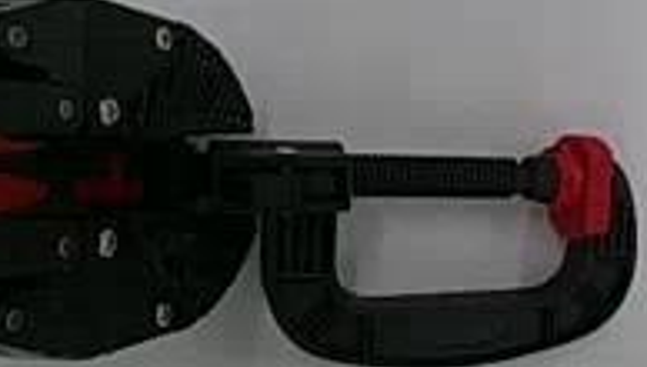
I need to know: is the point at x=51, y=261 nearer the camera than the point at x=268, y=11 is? yes
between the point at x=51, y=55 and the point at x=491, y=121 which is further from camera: I think the point at x=491, y=121.
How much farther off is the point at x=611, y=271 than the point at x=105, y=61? Roughly 1.9 inches.
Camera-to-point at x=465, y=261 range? 8.6 inches.
